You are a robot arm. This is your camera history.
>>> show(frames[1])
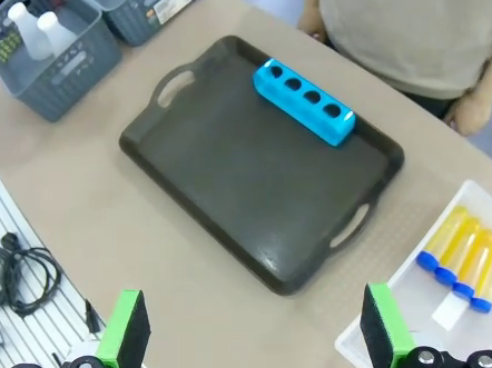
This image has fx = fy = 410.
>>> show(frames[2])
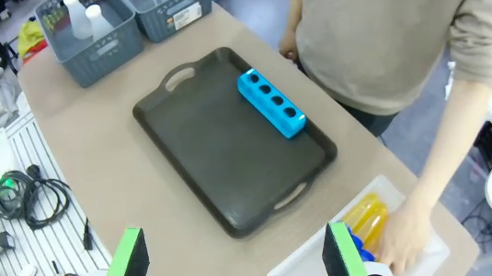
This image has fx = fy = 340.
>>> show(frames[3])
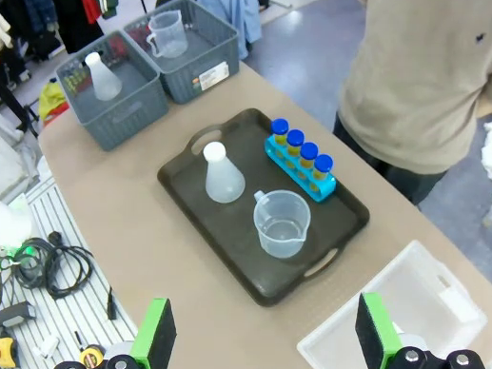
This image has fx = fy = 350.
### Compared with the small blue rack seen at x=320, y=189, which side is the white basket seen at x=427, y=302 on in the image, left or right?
right

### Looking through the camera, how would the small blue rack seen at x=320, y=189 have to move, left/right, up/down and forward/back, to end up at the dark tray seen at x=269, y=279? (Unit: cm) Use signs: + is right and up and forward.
-9.8, -17.0, -1.8

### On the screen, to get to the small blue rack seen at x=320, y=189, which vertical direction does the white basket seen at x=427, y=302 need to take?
up

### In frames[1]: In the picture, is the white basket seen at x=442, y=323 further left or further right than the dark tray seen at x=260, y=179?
right

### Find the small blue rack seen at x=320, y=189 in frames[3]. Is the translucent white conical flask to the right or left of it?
left

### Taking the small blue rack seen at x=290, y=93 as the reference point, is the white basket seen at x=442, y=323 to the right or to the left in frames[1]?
right

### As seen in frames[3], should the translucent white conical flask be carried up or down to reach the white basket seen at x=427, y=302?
down

